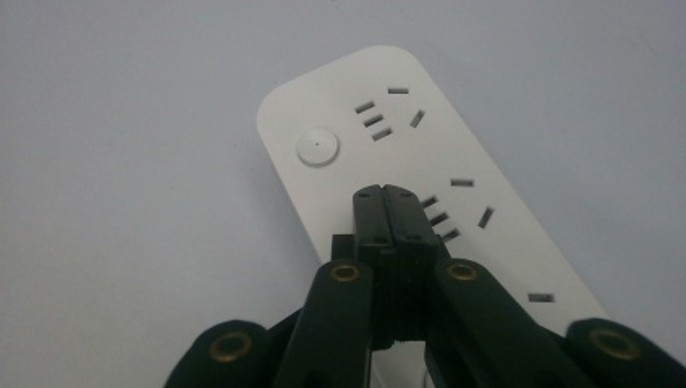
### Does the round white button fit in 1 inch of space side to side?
yes

